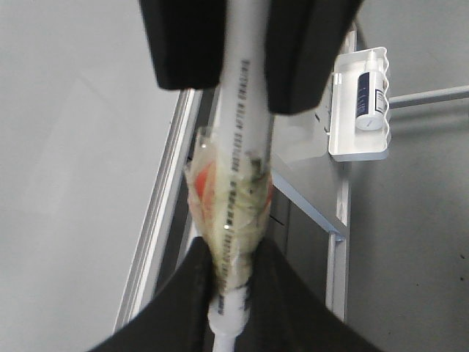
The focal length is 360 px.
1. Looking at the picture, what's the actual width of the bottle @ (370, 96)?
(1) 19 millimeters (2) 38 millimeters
(2)
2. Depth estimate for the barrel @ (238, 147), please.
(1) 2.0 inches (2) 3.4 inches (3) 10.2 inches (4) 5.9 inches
(2)
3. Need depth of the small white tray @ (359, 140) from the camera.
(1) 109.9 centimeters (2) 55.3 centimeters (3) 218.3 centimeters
(2)
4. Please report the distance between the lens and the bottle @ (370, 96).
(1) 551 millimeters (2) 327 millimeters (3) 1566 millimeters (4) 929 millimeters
(1)
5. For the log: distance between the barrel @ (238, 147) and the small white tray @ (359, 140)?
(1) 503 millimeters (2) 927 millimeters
(1)
